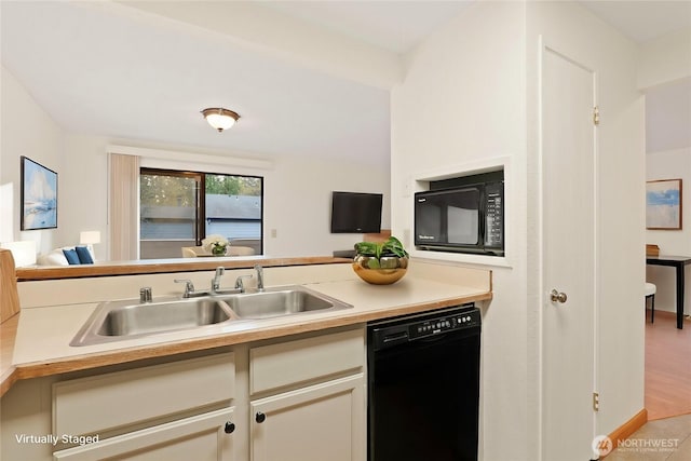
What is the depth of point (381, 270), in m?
1.614
